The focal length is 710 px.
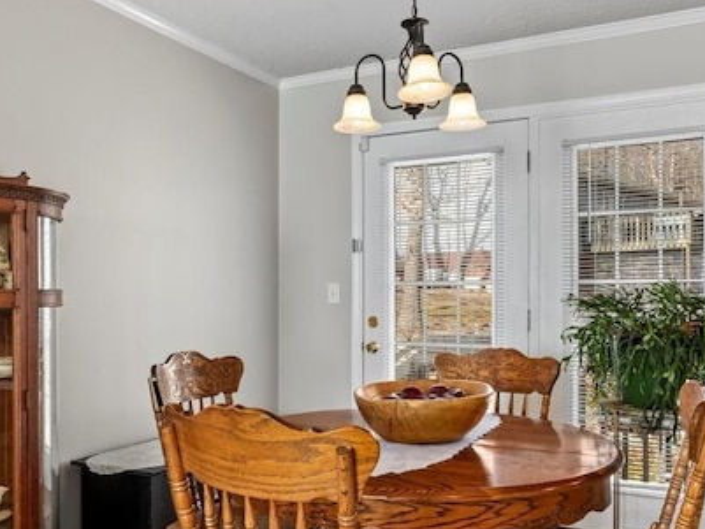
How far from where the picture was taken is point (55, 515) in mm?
2351

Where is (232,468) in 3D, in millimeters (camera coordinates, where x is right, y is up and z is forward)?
(-220, -375, 1269)

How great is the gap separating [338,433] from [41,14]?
7.84 feet

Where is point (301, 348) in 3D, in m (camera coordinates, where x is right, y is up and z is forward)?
(-0.31, -0.51, 4.18)

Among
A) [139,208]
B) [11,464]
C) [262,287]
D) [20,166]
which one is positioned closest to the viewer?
[11,464]

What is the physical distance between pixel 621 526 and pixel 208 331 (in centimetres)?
227

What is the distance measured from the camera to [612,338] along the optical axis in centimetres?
294

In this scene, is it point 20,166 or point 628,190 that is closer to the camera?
point 20,166

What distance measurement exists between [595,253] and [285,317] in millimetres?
1786

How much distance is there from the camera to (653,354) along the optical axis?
2835mm

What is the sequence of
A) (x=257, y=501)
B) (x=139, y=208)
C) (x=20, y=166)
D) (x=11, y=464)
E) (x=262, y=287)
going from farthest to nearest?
(x=262, y=287), (x=139, y=208), (x=20, y=166), (x=11, y=464), (x=257, y=501)

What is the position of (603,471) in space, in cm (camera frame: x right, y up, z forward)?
(59, -49, 165)

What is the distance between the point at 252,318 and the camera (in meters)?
4.03

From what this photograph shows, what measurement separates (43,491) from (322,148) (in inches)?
101

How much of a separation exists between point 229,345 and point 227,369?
1.21m

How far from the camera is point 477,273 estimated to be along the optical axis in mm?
3767

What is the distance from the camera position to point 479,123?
231 cm

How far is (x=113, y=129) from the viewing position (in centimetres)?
313

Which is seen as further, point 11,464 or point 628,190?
point 628,190

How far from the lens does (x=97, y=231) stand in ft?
9.91

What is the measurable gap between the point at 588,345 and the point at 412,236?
1243mm

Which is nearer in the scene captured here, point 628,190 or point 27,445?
point 27,445

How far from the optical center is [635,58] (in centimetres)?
350
